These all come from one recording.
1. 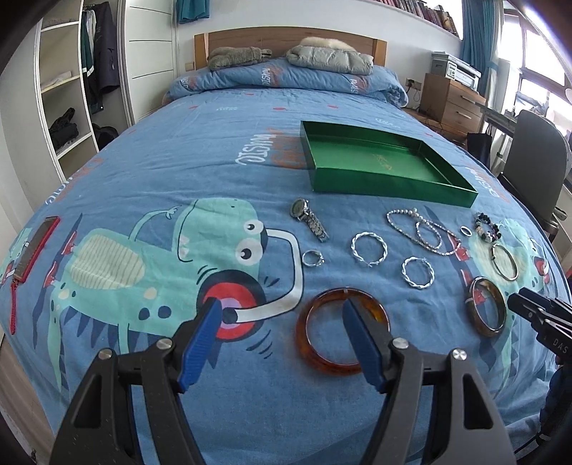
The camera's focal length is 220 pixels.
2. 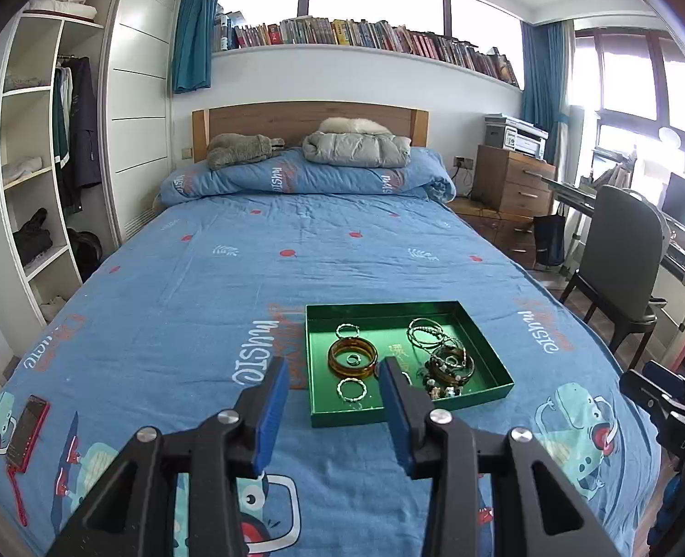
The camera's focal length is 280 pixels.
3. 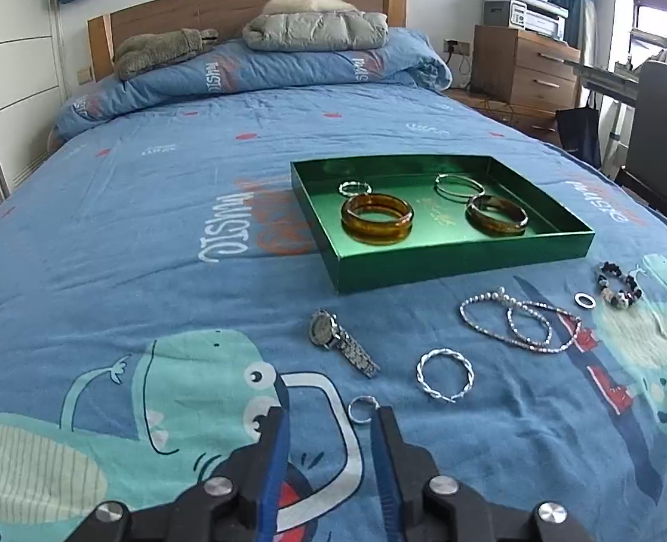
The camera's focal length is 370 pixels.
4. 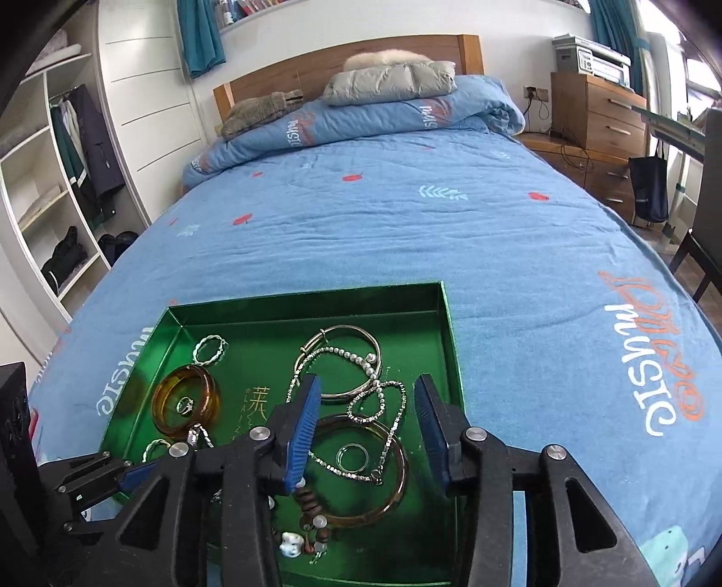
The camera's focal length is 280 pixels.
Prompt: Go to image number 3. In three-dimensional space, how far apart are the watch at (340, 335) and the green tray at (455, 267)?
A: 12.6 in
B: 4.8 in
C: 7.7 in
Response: B

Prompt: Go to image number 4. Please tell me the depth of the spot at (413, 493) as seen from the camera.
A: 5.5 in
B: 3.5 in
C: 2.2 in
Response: A

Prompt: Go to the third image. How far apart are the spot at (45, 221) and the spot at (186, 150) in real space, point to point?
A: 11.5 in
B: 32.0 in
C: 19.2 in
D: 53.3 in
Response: A

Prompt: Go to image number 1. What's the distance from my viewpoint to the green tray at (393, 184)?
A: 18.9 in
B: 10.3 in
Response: B

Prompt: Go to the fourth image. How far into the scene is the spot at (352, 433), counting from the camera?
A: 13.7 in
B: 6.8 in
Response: B

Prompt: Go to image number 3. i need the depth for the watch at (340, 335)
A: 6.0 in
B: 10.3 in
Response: B

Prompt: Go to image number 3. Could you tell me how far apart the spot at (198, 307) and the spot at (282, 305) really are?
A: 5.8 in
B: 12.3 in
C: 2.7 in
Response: C

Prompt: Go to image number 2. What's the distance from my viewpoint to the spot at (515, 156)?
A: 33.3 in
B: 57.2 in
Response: B

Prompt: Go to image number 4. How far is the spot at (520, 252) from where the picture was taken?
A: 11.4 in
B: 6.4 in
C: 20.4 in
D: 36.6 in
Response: A

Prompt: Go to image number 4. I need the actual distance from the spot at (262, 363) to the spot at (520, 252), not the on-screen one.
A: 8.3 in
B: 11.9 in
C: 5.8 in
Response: B

